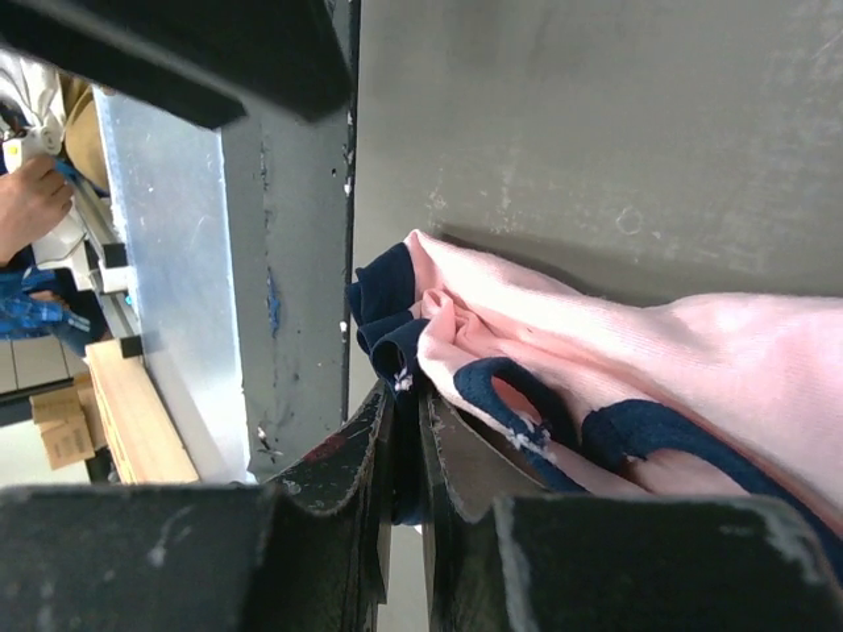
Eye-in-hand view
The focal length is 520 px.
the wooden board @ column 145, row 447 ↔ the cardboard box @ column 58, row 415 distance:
396.3 cm
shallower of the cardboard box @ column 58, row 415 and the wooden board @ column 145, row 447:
the wooden board
